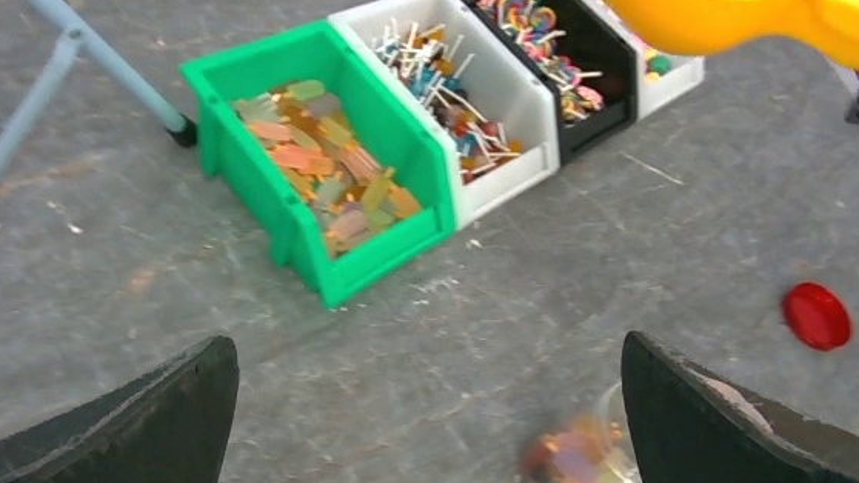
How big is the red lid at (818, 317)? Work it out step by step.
Physical size ≈ 6.5 cm
Edge pixels: (794, 286), (840, 347)
Size in the image = √((840 - 794)² + (347 - 286)²) = 76 px
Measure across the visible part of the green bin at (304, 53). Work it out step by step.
Physical size ≈ 18.6 cm
Edge pixels: (237, 47), (403, 263)
Size in the image = √((403 - 237)² + (263 - 47)²) = 272 px
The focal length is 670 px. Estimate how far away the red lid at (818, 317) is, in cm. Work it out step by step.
Depth = focal length × physical size / size in the image = 670 × 6.5 / 76 = 57.3 cm
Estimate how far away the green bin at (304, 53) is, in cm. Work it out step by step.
Depth = focal length × physical size / size in the image = 670 × 18.6 / 272 = 45.8 cm
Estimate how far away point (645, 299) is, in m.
0.553
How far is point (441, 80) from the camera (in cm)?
56.3
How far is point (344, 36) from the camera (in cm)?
48.9
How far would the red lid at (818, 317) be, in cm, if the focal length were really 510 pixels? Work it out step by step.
Depth = focal length × physical size / size in the image = 510 × 6.5 / 76 = 43.6 cm
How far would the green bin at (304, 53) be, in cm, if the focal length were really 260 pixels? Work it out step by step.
Depth = focal length × physical size / size in the image = 260 × 18.6 / 272 = 17.8 cm
